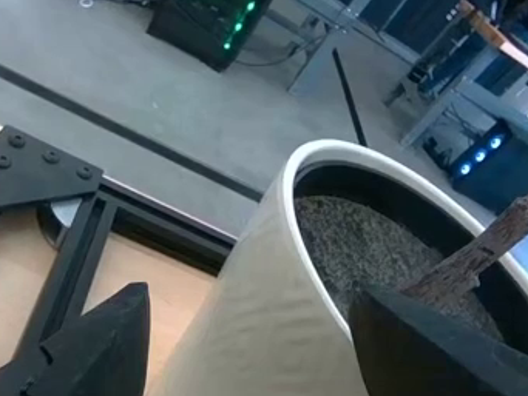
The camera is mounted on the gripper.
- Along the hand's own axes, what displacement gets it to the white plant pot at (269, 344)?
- right: 0.3 in; down: 1.0 in; forward: 0.8 in
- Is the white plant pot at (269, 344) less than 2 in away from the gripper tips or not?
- yes
